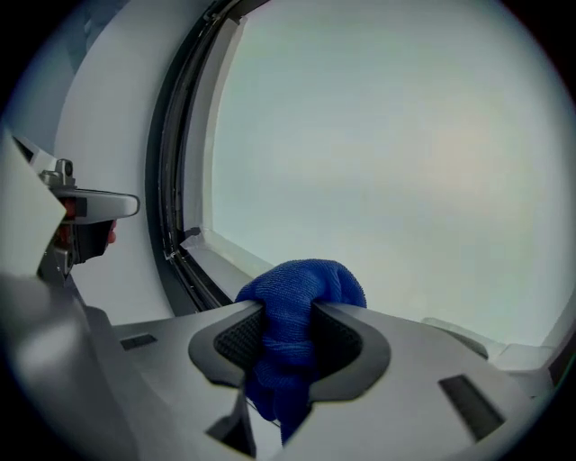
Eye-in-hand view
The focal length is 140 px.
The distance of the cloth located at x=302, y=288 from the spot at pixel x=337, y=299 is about 1.2 in.
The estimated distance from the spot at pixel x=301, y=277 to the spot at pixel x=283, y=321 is 1.4 in.
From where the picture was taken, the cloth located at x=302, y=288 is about 3.8 in away.
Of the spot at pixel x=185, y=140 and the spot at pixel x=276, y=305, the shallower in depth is the spot at pixel x=276, y=305.
